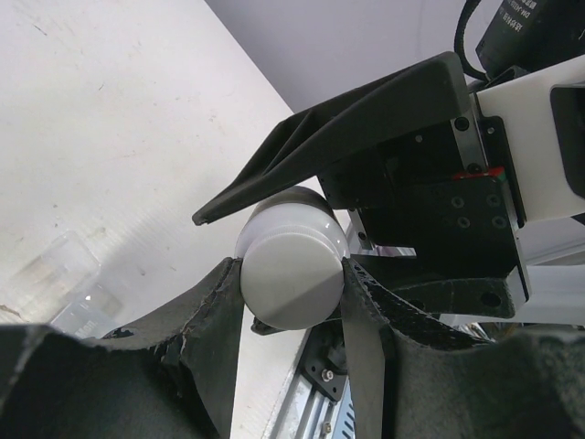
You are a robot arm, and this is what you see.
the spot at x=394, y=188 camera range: 0.173 metres
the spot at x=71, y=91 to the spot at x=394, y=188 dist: 0.323 metres
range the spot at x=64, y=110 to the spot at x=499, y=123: 0.347 metres
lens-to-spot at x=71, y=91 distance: 0.335 metres
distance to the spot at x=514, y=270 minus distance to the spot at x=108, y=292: -0.141 metres
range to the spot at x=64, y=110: 0.322 metres
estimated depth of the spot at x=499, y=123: 0.138 metres
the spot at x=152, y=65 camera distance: 0.420 metres
